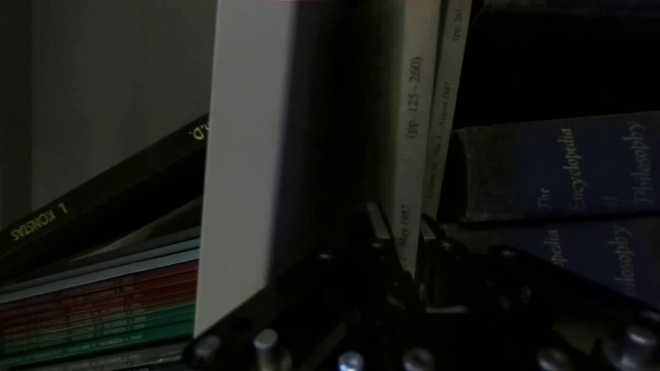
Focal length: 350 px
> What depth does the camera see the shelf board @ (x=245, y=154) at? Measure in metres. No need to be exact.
About 0.11m from the camera.
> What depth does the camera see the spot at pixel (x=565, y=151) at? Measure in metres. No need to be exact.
About 0.16m from the camera.
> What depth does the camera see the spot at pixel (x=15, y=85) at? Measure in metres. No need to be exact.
About 0.43m from the camera.
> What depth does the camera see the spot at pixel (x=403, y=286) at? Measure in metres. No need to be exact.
About 0.10m from the camera.
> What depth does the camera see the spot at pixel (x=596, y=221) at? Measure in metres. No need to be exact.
About 0.17m from the camera.
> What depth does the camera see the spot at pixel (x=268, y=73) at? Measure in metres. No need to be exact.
About 0.11m from the camera.
